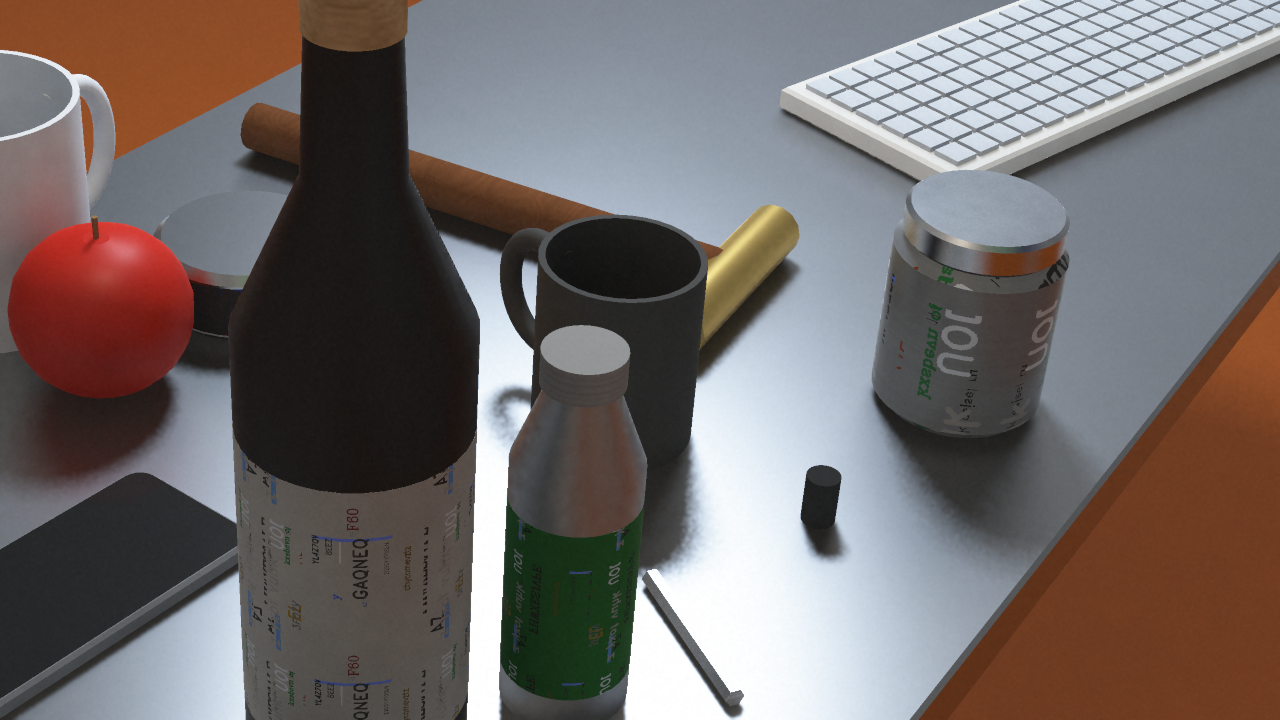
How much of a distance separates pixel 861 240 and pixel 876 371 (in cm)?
14.3

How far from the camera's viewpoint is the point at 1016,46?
1.255m

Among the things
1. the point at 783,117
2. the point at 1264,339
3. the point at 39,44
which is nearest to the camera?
the point at 783,117

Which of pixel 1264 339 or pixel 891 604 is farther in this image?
pixel 1264 339

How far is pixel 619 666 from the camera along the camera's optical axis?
76.6 centimetres

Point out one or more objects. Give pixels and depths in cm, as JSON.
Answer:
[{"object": "bottle", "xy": [573, 535], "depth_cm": 72.0}]

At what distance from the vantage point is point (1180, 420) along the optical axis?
6.694 ft

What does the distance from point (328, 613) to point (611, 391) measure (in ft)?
0.390

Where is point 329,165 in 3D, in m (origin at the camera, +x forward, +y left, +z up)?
(0.599, 0.088, 0.055)

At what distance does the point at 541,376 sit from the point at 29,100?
0.379 meters

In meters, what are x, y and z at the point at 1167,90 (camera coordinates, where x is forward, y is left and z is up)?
(1.227, -0.305, 0.156)

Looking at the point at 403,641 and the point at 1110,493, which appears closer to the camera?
the point at 403,641

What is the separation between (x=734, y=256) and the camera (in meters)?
1.007

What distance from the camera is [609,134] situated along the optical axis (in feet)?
3.800

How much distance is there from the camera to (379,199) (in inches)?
23.86

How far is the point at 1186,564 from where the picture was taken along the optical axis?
185.4cm

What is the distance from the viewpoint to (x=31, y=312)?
2.892 feet

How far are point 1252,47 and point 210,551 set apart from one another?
750 mm
